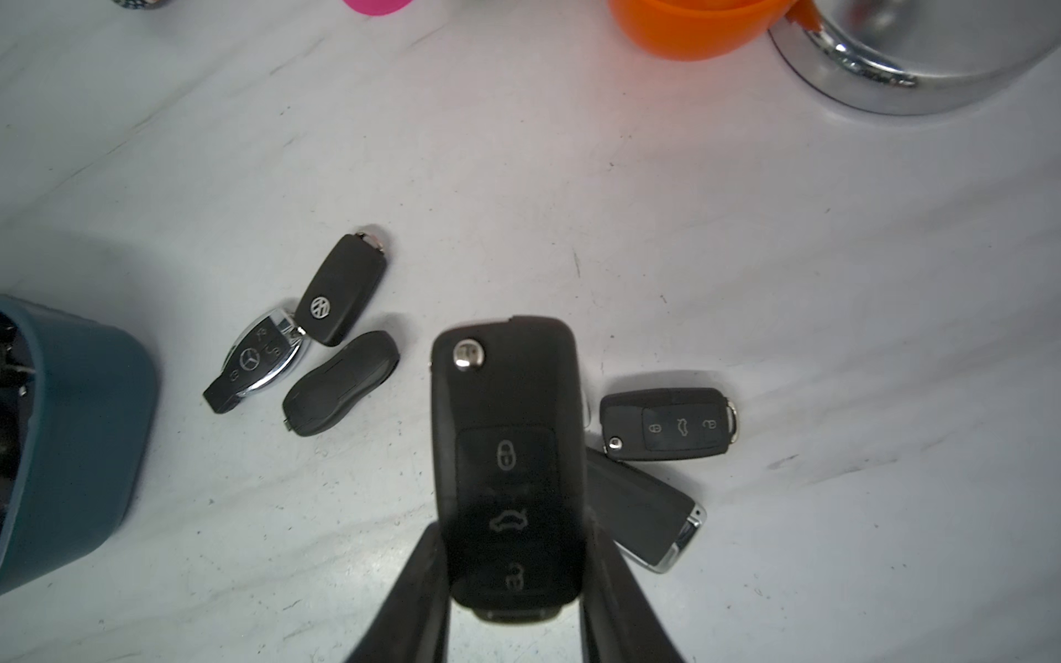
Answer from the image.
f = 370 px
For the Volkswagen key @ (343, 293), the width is 1.4 in.
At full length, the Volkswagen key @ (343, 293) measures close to 2.7 in.
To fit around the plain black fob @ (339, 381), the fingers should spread 1.2 in.
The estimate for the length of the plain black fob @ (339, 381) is 3.1 in.
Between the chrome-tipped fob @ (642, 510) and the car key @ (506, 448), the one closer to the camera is the car key.
